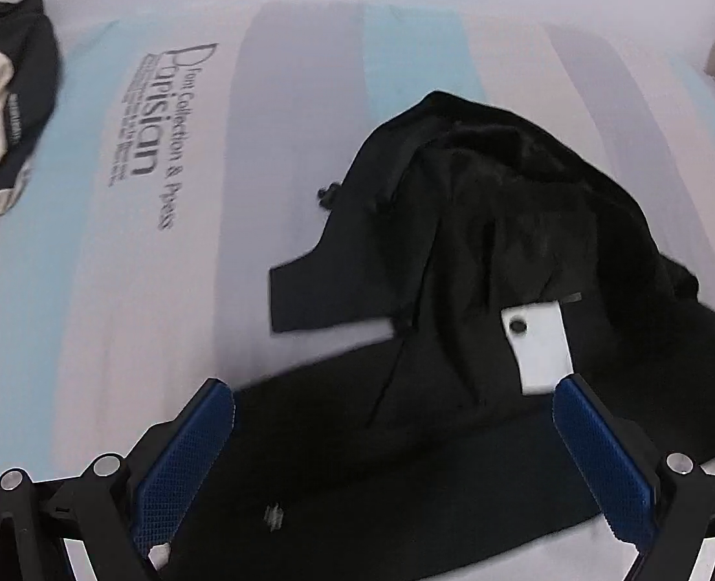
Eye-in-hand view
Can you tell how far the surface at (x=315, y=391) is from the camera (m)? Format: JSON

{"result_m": 0.257}

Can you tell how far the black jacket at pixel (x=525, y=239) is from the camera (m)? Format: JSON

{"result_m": 0.295}

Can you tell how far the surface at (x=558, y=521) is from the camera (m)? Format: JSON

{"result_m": 0.216}

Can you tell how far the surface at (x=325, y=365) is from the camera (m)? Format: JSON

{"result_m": 0.268}

